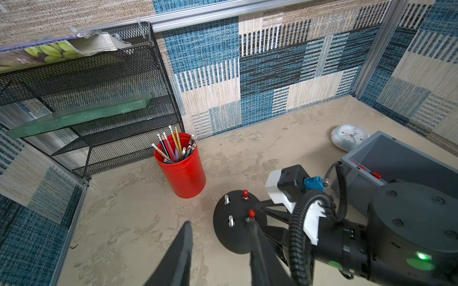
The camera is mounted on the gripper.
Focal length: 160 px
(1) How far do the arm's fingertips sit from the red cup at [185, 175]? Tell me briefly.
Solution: Estimated at 32.3 centimeters.
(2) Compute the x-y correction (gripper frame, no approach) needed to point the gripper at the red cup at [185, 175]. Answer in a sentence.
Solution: The gripper should go 9.1 centimeters to the left and 17.0 centimeters down.
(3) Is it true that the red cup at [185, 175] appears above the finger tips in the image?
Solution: Yes.
